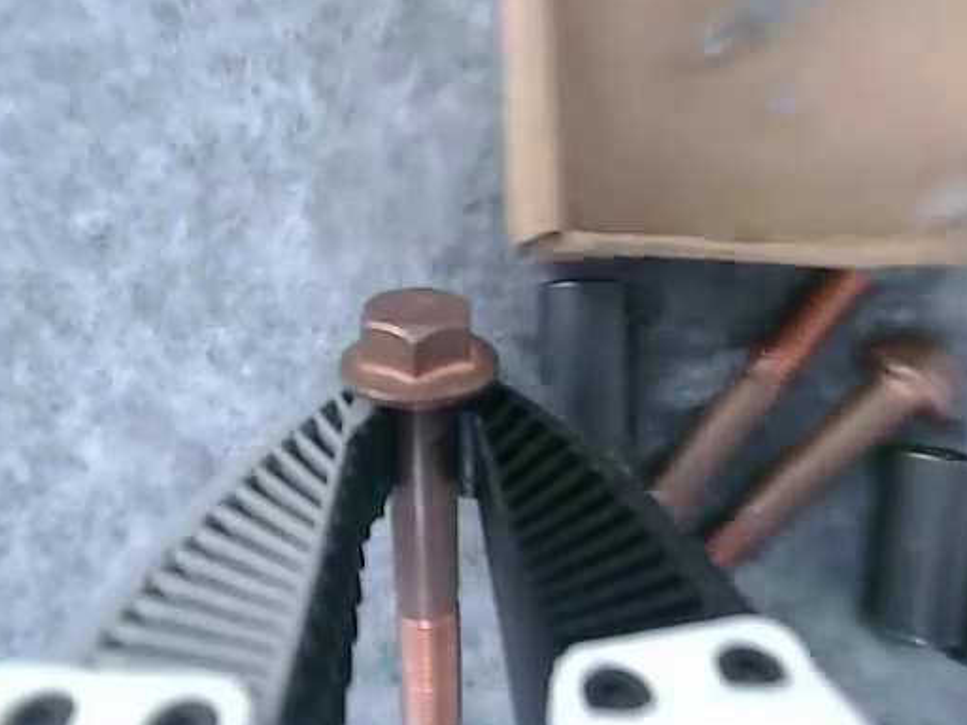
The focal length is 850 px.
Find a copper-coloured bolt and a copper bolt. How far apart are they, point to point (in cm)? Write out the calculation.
Copper-coloured bolt: pixel (918, 378), depth: about 15.2 cm
Copper bolt: pixel (414, 361), depth: about 11.0 cm
Offset in the image plane: about 8.6 cm
Depth offset = 15.2 - 11.0 = 4.2 cm
Straight-line distance = sqrt(offset in the image plane^2 + depth offset^2) = sqrt(8.6^2 + 4.2^2) = 9.6 cm
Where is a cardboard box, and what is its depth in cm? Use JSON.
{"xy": [797, 50], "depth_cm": 16.0}
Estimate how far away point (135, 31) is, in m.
0.161
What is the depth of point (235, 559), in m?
0.090
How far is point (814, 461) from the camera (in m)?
0.156
